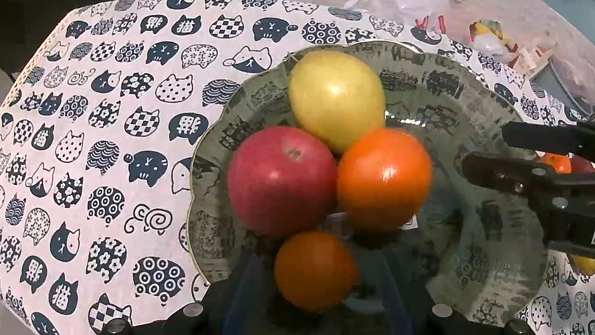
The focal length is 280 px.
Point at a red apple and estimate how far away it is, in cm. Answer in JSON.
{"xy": [281, 171], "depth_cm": 14.7}
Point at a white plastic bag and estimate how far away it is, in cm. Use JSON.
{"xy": [418, 6], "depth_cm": 55.1}
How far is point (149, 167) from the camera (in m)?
0.205
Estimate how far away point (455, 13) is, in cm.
64.4
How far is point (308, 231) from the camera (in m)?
0.161
